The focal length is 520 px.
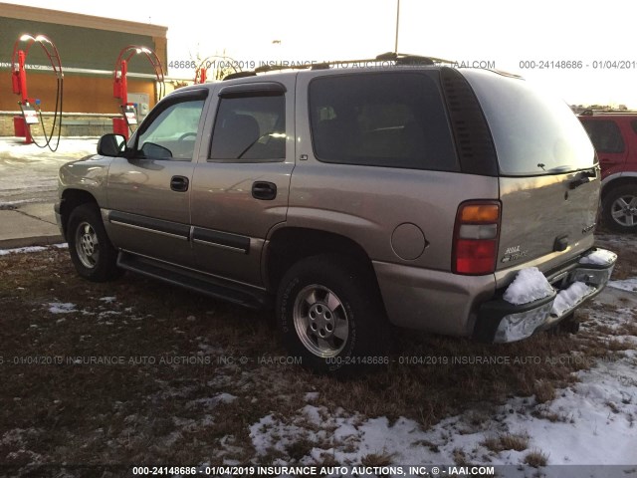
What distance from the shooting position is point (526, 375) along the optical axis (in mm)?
3334

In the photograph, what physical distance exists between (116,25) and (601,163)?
90.6 ft

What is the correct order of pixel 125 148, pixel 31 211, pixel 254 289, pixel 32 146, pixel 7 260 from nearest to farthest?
pixel 254 289 → pixel 125 148 → pixel 7 260 → pixel 31 211 → pixel 32 146

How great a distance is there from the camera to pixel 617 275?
5.67 metres

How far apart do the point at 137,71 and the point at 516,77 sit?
1173 inches

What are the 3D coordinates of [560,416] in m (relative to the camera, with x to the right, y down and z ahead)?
(1.35, 0.99, 2.89)

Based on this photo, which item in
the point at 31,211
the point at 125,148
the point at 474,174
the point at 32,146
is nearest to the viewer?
the point at 474,174

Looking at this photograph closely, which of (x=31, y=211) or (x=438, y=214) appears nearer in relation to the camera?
(x=438, y=214)

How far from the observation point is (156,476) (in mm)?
2406

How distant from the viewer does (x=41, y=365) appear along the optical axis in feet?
11.1

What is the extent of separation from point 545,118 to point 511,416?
1809 millimetres

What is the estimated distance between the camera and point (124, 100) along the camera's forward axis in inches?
731

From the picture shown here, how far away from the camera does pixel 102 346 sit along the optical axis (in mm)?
3705

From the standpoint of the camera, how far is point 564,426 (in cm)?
280

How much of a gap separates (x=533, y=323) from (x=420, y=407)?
0.78m

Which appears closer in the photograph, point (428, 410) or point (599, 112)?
point (428, 410)

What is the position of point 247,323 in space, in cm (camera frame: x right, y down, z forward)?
(-58, 69, 422)

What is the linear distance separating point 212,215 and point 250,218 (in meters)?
0.39

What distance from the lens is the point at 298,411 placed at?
2926 mm

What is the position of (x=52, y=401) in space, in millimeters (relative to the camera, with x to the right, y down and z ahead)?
(-1536, 939, 2990)

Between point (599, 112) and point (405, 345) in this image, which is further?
point (599, 112)

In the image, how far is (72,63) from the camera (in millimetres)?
27297

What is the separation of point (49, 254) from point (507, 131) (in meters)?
5.39
